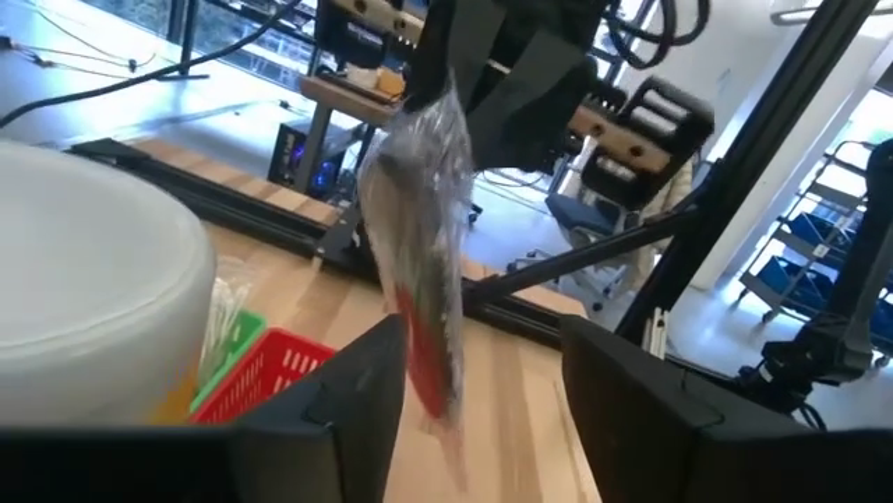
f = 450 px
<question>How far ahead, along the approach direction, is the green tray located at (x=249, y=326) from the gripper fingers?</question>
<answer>20.9 cm ahead.</answer>
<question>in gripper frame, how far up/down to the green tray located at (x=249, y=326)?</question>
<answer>You'd move 11.3 cm down.</answer>
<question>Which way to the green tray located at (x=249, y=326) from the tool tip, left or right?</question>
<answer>From what I can see, left.</answer>
